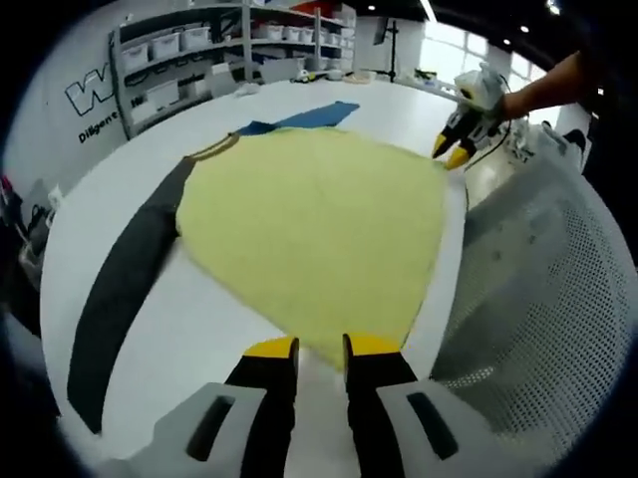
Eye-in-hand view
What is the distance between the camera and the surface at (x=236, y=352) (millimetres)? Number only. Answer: 134
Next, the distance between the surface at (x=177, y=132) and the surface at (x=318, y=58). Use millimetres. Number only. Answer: 3501
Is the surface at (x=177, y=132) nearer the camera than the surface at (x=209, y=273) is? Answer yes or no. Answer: No.
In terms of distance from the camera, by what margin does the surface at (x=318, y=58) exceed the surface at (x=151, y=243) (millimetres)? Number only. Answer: 2447
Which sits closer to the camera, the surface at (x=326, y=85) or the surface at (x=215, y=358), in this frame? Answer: surface at (x=215, y=358)
